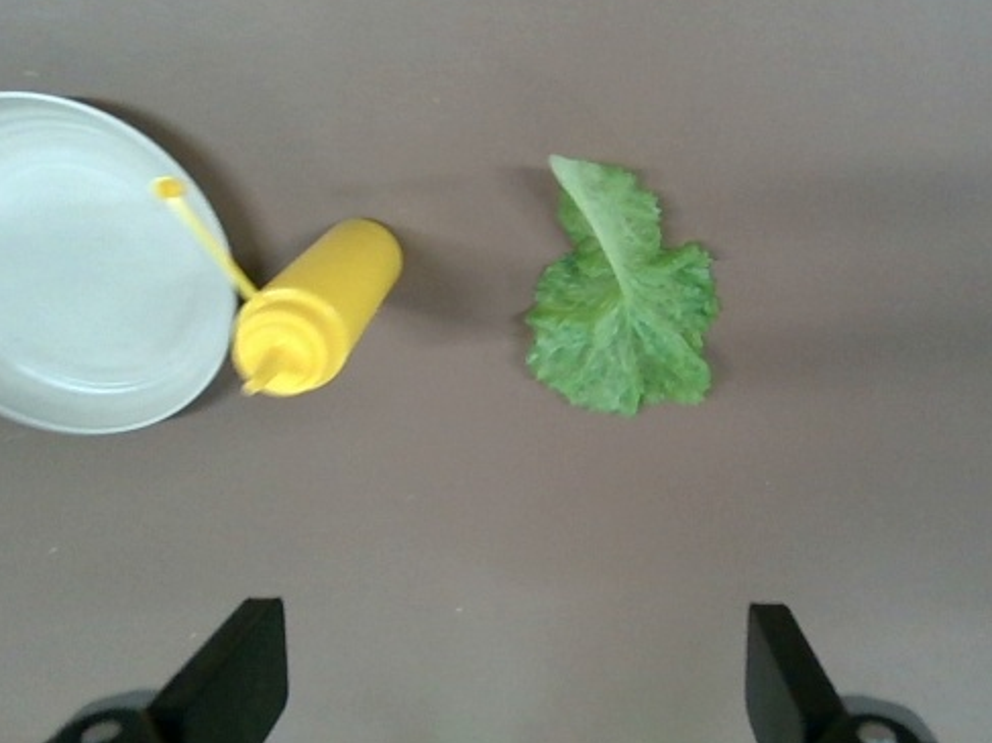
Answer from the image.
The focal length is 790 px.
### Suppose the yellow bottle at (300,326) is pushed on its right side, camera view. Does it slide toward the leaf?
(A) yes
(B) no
(B) no

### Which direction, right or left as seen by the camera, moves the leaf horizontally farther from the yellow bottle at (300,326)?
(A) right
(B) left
(A) right

